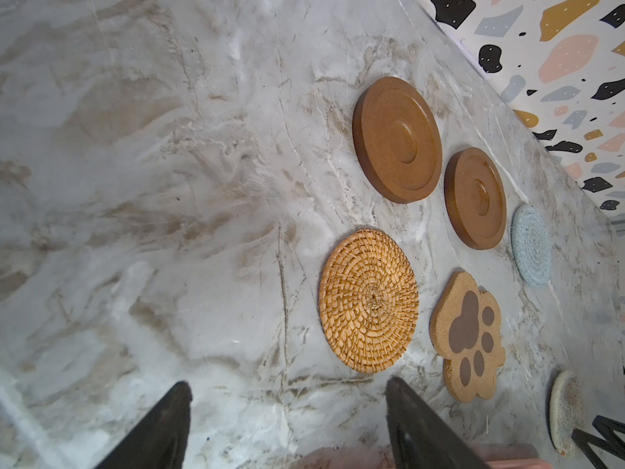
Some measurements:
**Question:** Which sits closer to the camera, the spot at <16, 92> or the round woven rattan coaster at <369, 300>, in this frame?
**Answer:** The spot at <16, 92>

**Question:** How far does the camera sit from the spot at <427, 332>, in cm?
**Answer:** Roughly 25.7 centimetres

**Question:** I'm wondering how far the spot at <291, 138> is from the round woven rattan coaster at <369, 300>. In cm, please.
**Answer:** Roughly 13.2 centimetres

